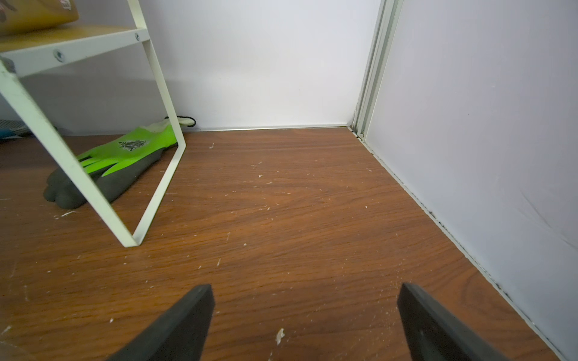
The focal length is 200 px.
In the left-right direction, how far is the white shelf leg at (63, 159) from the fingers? Left 181mm
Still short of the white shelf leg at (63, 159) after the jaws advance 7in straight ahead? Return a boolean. False
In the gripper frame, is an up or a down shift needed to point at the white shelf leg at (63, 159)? Up
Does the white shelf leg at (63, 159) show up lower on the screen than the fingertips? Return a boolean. False
